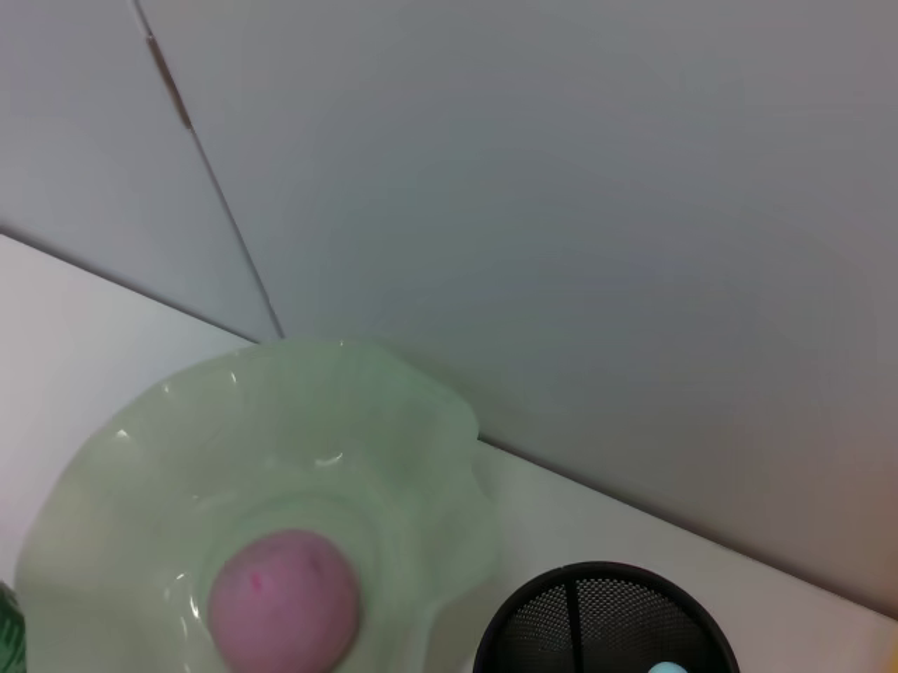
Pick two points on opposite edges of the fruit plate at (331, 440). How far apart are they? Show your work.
Physical size ≈ 20.7 cm
Edge pixels: (42, 507), (491, 507)
Size in pixels = 491 − 42 = 449 px
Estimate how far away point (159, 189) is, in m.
0.46
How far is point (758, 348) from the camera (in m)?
0.29
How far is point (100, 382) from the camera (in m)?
0.53
